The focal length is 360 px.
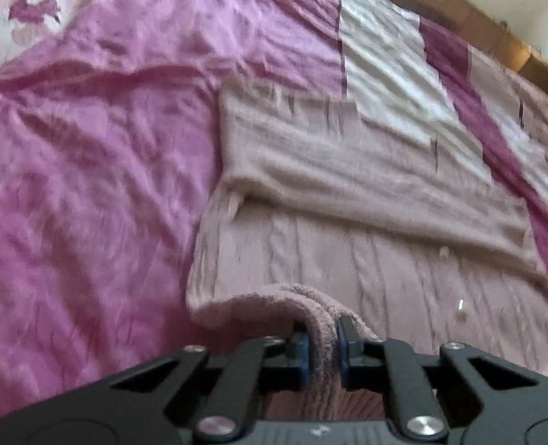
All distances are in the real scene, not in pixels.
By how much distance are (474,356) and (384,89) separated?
58.8 cm

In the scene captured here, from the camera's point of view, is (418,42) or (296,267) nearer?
(296,267)

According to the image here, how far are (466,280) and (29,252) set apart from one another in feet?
1.24

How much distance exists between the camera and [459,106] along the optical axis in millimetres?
712

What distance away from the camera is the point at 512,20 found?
2.24 meters

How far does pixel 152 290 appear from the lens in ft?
0.67

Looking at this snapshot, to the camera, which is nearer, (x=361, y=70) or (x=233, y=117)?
(x=233, y=117)

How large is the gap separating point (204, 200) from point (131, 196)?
2.20 inches

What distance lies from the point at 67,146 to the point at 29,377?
0.18m

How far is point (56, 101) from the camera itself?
28.2 centimetres

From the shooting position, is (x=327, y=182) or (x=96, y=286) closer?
(x=96, y=286)

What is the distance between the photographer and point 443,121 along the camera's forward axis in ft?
1.92

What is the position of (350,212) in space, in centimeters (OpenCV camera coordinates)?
(6.8, -0.9, 31.4)

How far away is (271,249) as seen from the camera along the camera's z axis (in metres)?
0.26

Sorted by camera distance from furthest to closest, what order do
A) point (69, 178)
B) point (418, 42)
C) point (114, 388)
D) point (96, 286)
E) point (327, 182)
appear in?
point (418, 42) > point (327, 182) > point (69, 178) > point (96, 286) > point (114, 388)

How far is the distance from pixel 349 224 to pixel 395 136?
226 mm

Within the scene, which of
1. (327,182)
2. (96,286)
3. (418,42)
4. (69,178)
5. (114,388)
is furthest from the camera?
(418,42)

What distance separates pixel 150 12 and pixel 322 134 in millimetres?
345

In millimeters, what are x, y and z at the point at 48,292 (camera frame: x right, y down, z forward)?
(-137, 40, 180)

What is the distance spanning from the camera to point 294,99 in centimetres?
42.5

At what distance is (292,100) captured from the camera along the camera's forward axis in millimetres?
424

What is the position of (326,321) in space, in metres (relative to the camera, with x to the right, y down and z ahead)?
(0.018, 0.035, 0.123)

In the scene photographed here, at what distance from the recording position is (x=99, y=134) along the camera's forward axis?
27.2 centimetres
